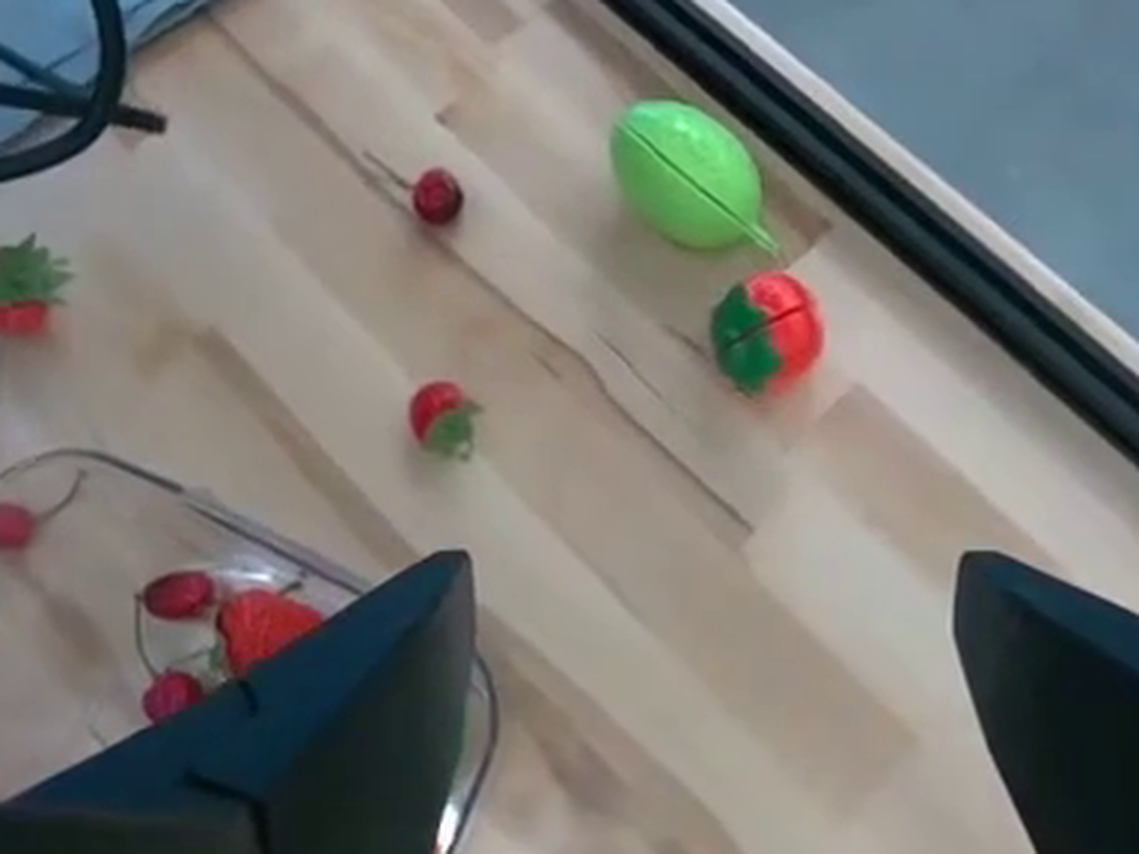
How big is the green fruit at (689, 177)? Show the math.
True size ≈ 5.7 cm
Opposite edges: (617, 177), (759, 177)
Size in pixels = 759 - 617 = 142 px
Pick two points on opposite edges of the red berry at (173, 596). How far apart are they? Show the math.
True size ≈ 2.9 cm
Opposite edges: (141, 596), (215, 596)
Size in pixels = 215 - 141 = 74 px
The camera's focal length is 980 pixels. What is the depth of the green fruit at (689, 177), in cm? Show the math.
Depth = focal length * true size / size in pixels = 980 * 5.7 / 142 = 39.3 cm
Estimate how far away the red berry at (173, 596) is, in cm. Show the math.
Depth = focal length * true size / size in pixels = 980 * 2.9 / 74 = 38.4 cm
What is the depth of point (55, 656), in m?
0.369
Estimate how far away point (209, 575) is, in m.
0.373
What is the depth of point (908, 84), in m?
1.401
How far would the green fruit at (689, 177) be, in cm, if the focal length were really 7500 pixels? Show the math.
Depth = focal length * true size / size in pixels = 7500 * 5.7 / 142 = 301.1 cm
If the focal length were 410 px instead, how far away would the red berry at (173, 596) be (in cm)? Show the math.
Depth = focal length * true size / size in pixels = 410 * 2.9 / 74 = 16.1 cm
